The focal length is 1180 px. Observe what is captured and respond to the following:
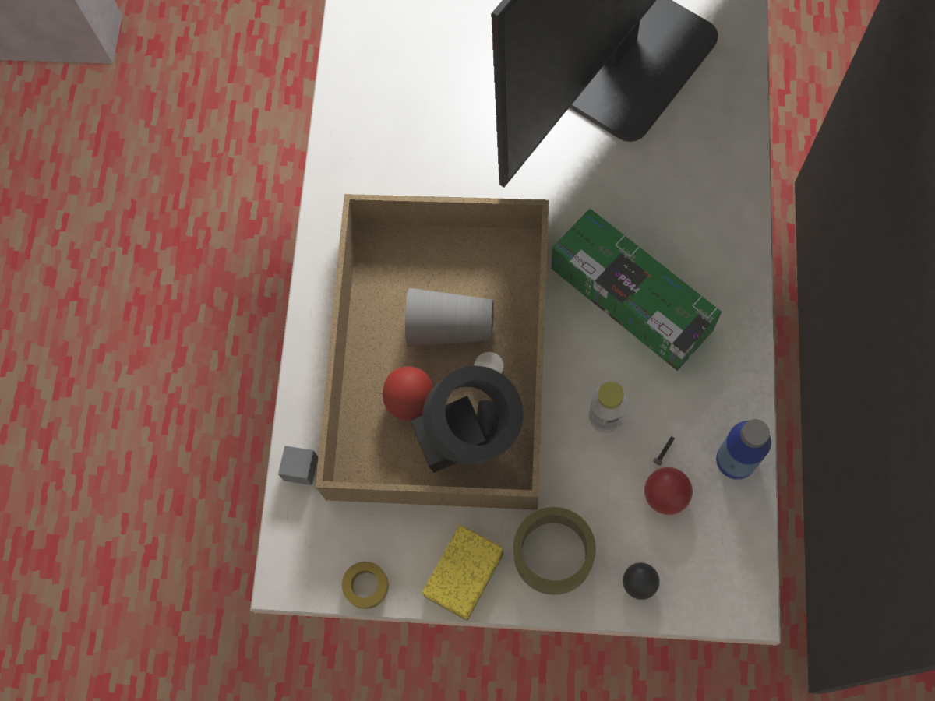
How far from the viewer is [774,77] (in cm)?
240.4

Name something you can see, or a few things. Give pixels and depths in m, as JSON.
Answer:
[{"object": "ball", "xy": [640, 581], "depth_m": 1.352}, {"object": "sponge", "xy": [463, 572], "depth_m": 1.378}]

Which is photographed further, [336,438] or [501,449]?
[336,438]

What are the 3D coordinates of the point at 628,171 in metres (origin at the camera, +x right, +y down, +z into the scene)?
(0.215, -0.239, 1.570)

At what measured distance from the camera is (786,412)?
2.174 m

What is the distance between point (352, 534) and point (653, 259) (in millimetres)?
500

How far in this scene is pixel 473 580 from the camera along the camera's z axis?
1374 mm

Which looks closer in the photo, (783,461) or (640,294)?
(640,294)

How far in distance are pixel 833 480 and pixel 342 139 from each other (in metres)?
0.963

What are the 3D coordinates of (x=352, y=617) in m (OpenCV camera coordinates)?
(-0.137, 0.319, 1.404)

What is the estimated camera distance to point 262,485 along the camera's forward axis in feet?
7.138

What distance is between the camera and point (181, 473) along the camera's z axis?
7.186 feet

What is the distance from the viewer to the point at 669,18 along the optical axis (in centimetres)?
163.3

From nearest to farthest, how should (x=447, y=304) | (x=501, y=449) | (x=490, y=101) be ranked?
(x=501, y=449) < (x=447, y=304) < (x=490, y=101)

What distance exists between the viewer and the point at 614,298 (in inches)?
56.81

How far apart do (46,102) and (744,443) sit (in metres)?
1.768

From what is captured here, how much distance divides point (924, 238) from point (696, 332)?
13.44 inches

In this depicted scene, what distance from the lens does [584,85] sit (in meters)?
1.508
